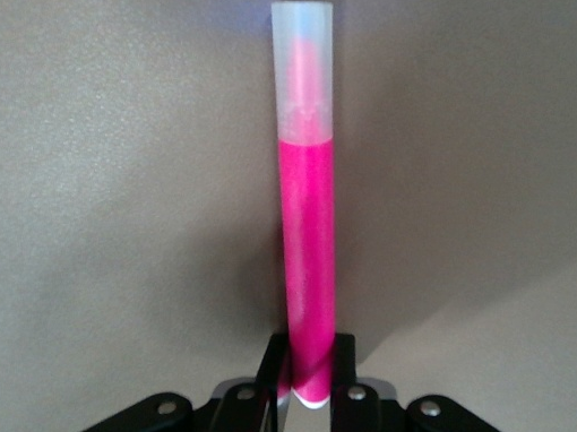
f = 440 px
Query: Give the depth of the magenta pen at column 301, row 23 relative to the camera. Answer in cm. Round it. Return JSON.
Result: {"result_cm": 10}
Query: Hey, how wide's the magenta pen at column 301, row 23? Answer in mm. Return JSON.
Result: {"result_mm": 14}
